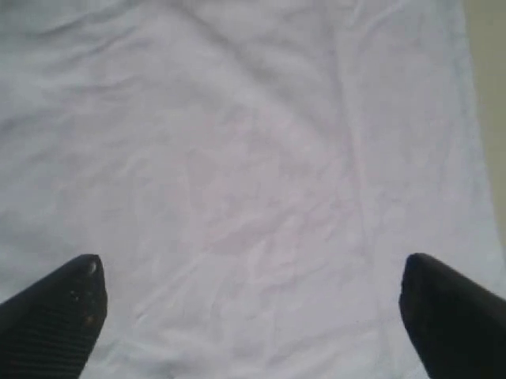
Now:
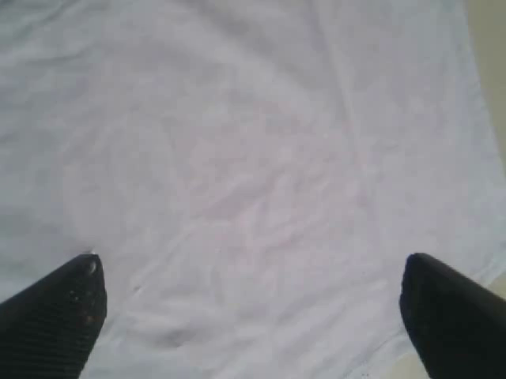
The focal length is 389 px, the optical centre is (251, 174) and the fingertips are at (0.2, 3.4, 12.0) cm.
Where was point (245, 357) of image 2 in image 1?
out of view
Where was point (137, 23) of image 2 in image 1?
[173, 61]
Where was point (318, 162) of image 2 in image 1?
[324, 207]
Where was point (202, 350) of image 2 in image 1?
out of view
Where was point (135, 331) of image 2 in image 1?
[132, 358]
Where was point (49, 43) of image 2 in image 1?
[90, 73]
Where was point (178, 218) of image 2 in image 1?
[187, 249]
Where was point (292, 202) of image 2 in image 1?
[297, 244]
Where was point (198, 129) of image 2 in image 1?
[216, 166]
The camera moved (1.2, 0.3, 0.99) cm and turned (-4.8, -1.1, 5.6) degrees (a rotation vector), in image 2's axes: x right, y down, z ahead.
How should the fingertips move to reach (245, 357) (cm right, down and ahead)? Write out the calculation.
In image 1: out of view, so can't triangulate
Estimated depth ~ 25.1 cm
Right of the camera = (x - centre x) * depth / focal length = (245 - 251) * 25.1 / 389 = -0.4 cm
Down from the camera = (y - centre y) * depth / focal length = (357 - 174) * 25.1 / 389 = 11.8 cm
Offset = (right, down, depth) - fingertips = (-0.4, 11.8, 25.1) - (0.2, 3.4, 12.0) = (-0.6, 8.4, 13.1) cm
Between the fingers? no
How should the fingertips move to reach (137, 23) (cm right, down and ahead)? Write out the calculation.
In image 1: (173, 61)
Lens distortion: small
Without the rotation = (173, 61) rotated by (4.8, 1.1, -5.6) degrees = (166, 33)
Disparity in x = 166 - 137 = 29 px
Pixels from centre = 166 - 251 = -85 px
Depth = (focal length * move right - pixels from centre * move ahead) / disparity = (389 * 1.2 - (-85) * 0.99) / 29 = (466.8 - (-84.15)) / 29 = 550.95 / 29 = 19.0 cm
Right of the camera = (x - centre x) * depth / focal length = (137 - 251) * 19.0 / 389 = -5.6 cm
Down from the camera = (y - centre y) * depth / focal length = (23 - 174) * 19.0 / 389 = -7.4 cm
Offset = (right, down, depth) - fingertips = (-5.6, -7.4, 19.0) - (0.2, 3.4, 12.0) = (-5.8, -10.8, 7.0) cm
Between the fingers? no
